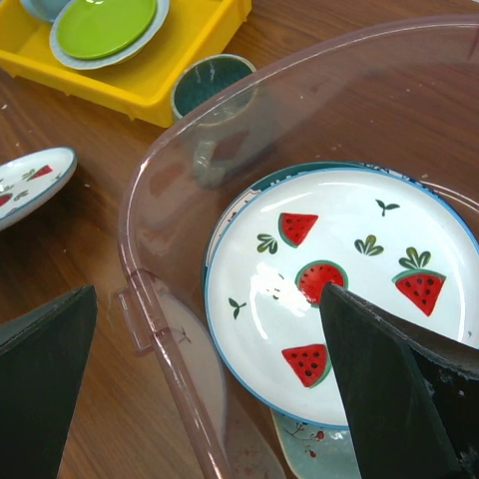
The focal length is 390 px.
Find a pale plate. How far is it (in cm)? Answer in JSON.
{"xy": [260, 316], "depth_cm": 31.5}
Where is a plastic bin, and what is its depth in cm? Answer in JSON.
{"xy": [416, 97], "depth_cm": 30.3}
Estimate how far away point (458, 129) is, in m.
0.316
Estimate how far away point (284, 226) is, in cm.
34.1
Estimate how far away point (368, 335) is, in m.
0.104
